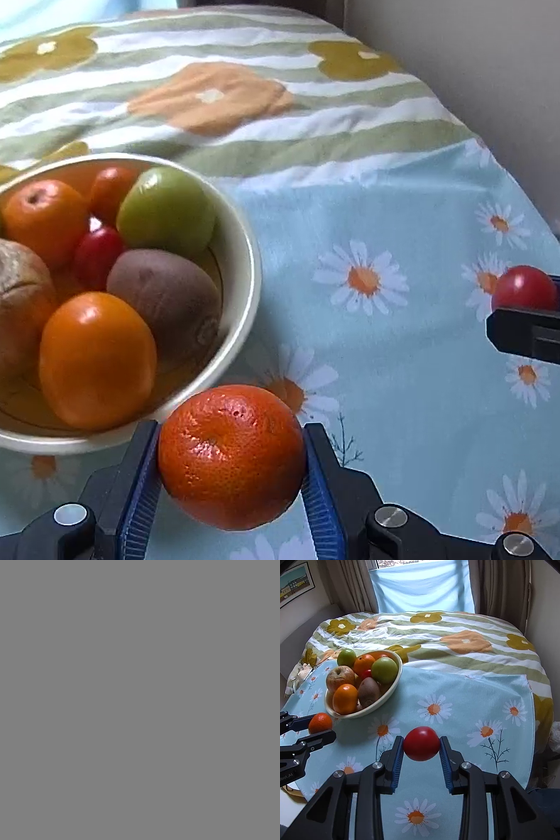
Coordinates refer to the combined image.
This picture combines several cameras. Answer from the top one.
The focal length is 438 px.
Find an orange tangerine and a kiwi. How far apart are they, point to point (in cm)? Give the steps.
Orange tangerine: at (232, 456), depth ≈ 9.8 cm
Kiwi: at (165, 304), depth ≈ 20.1 cm
Difference across the image ≈ 5.0 cm
Depth difference = 20.1 − 9.8 = 10.3 cm
Total distance = √(difference across the image² + depth difference²) = √(5.0² + 10.3²) = 11.4 cm
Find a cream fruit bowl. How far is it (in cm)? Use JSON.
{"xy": [243, 286], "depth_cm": 22.7}
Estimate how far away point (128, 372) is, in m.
0.175
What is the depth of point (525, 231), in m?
0.302
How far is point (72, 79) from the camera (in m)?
0.744
